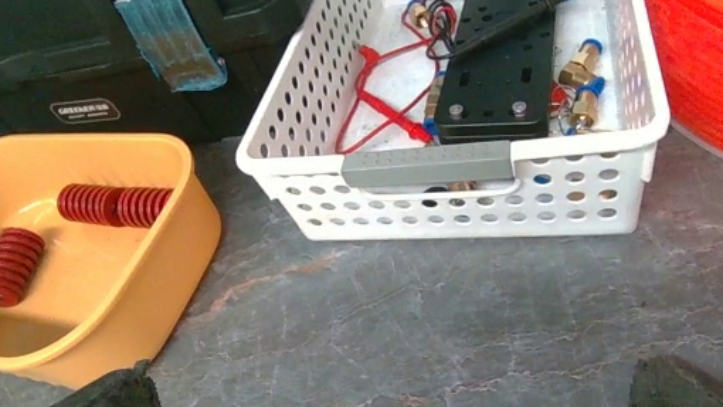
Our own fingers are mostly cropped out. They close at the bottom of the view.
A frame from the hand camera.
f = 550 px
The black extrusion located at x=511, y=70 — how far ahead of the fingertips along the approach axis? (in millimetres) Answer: I'd say 283 mm.
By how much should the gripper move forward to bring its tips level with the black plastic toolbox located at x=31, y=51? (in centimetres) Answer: The black plastic toolbox located at x=31, y=51 is 31.1 cm ahead.
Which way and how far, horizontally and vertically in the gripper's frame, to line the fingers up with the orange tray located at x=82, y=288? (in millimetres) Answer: The alignment correction needed for the orange tray located at x=82, y=288 in the gripper's own frame is 206 mm left and 152 mm down.
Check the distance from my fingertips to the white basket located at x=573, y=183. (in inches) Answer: Around 7.5 in, I'd say.
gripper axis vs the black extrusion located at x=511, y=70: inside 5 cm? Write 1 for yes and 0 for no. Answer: 0
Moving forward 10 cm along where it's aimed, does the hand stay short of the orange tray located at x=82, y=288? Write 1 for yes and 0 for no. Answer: 1
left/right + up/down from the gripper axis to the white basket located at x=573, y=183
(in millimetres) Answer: The sideways and vertical offset from the gripper's axis to the white basket located at x=573, y=183 is 89 mm right and 35 mm down.
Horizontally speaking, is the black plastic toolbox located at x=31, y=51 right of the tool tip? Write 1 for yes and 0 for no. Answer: 0
